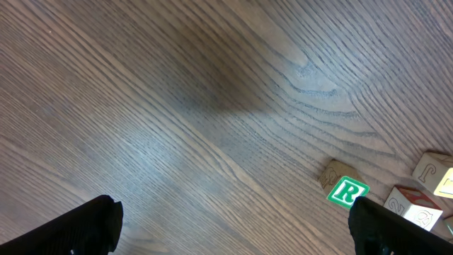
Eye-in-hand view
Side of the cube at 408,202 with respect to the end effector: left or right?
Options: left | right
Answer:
right
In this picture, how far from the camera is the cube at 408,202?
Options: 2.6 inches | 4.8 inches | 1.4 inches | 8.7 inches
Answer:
8.7 inches
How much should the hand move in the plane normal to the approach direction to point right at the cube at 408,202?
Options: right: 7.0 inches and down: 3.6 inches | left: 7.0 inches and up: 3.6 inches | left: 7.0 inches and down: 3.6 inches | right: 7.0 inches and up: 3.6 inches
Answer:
right: 7.0 inches and down: 3.6 inches
